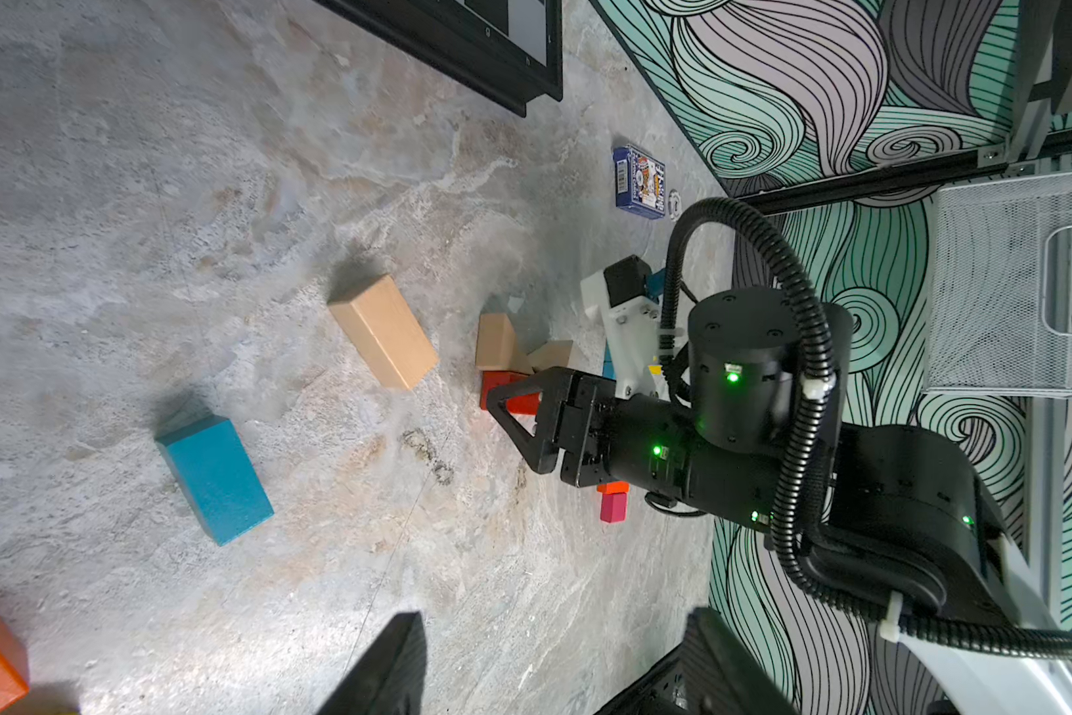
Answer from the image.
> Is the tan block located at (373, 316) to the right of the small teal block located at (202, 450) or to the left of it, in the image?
Right.
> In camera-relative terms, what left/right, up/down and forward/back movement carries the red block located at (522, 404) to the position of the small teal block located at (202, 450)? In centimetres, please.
13.1 centimeters left / 1.0 centimeters down / 14.7 centimeters back.
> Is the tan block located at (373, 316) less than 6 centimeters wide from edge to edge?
Yes.
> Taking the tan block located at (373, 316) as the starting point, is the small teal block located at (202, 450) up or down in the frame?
Down.
